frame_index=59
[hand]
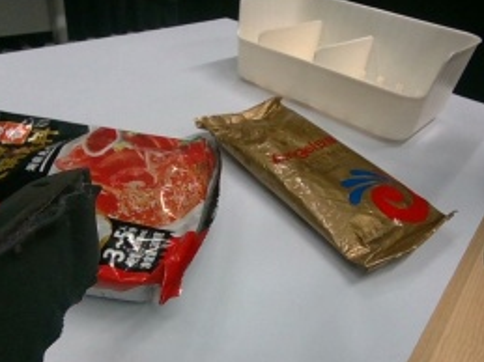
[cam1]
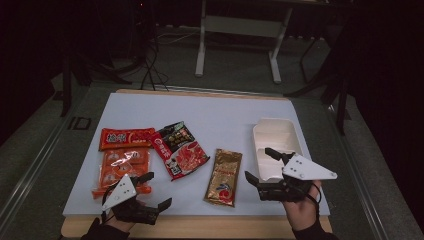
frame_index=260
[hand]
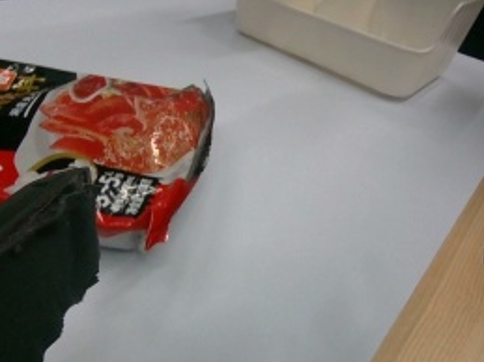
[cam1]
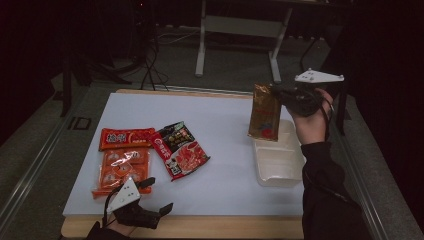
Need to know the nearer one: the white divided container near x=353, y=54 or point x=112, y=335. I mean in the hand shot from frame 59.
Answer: point x=112, y=335
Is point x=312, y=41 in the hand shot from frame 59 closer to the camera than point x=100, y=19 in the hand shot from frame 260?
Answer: nope
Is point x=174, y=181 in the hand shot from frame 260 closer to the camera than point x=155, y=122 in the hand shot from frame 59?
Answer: yep
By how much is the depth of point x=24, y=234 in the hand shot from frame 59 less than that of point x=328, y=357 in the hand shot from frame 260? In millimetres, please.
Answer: 106 mm
